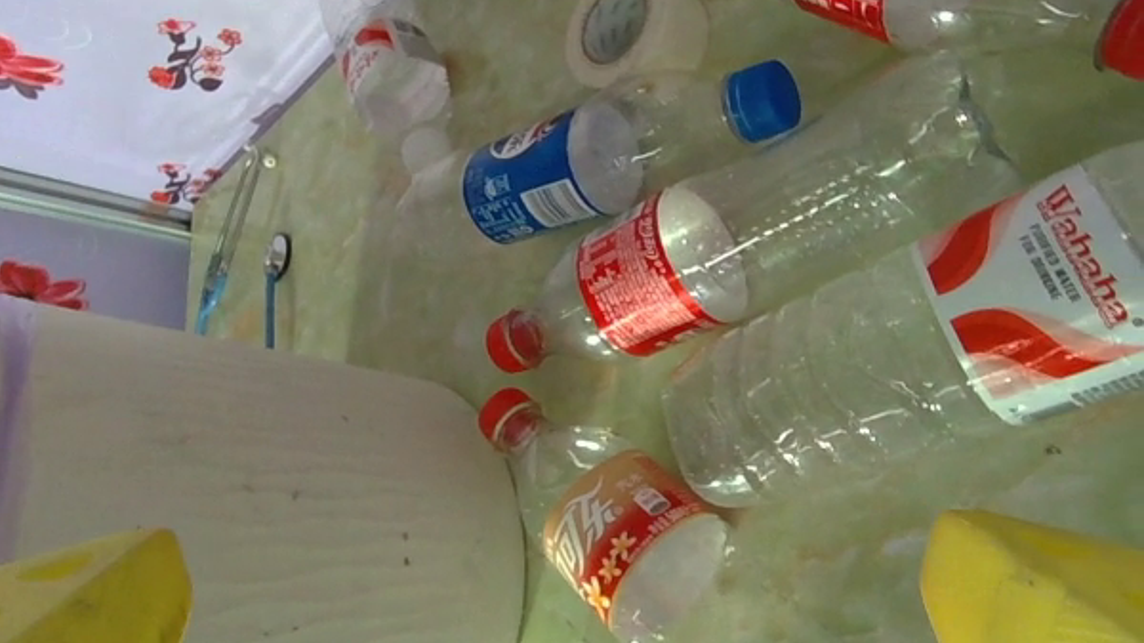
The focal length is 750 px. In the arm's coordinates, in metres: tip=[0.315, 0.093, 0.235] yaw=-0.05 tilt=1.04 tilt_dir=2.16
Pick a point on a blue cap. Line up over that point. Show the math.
Blue cap: pixel (759, 92)
Where the gripper would land: (1043, 526)
Error right in the picture: about -0.052 m
Error up in the picture: about 0.166 m
Picture right, in the arm's axes = (cos(yaw), sin(yaw)) = (cos(-0.05), sin(-0.05)) = (0.999, -0.050)
Picture up, in the arm's axes = (-sin(yaw), cos(yaw)) = (0.050, 0.999)
Move = error right * picture right + error up * picture up = -0.052 * (0.999, -0.050) + 0.166 * (0.050, 0.999) = (-0.044, 0.168) m
Goal = tip + move = (0.315, 0.093) + (-0.044, 0.168) = (0.271, 0.261) m
Distance to move = sqrt((-0.044)^2 + 0.168^2) = 0.174 m
Already lined up (within 0.02 m)? 0.174 >= 0.02, so no
